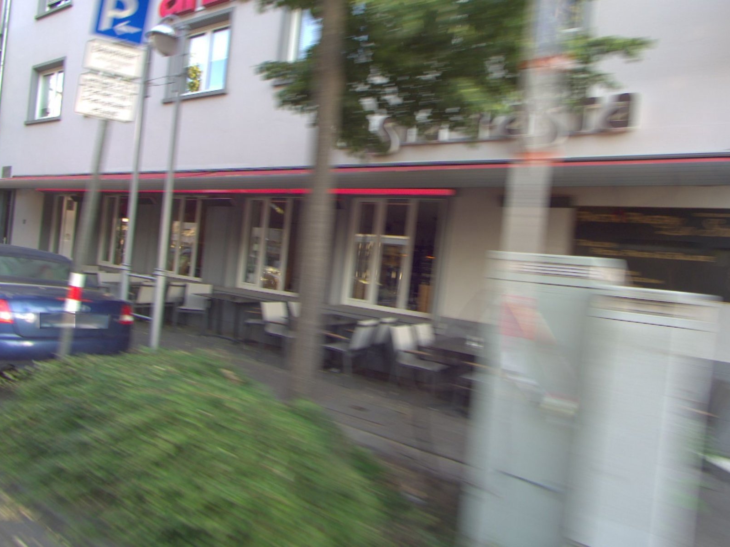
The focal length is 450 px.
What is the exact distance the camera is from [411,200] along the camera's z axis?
711 centimetres

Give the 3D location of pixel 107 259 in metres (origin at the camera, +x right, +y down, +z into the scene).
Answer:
(-6.68, -0.34, 11.88)

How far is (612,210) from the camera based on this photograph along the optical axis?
17.8 feet

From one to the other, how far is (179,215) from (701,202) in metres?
9.87

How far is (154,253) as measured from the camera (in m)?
10.3

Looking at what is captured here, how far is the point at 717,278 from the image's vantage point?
4.82 metres

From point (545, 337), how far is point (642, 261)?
3980 millimetres

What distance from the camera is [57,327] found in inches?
173

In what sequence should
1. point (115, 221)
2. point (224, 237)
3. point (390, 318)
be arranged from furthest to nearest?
point (115, 221), point (224, 237), point (390, 318)

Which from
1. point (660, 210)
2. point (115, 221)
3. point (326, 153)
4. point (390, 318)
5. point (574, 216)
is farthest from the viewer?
point (115, 221)

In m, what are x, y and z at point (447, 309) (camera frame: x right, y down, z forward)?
(1.20, 0.50, 6.46)

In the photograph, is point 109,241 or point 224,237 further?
point 109,241

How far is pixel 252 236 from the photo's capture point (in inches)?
367

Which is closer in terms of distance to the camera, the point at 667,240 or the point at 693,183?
the point at 693,183

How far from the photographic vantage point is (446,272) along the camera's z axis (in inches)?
255

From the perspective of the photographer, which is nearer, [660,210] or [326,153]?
[326,153]

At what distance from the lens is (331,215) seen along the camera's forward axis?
11.3ft

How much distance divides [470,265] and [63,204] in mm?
12494

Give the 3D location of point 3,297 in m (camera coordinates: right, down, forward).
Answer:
(-3.28, 0.21, 4.18)

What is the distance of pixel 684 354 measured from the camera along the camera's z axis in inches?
68.0

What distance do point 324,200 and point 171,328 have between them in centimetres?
672

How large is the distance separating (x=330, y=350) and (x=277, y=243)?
375 inches

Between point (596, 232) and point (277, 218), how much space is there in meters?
11.3
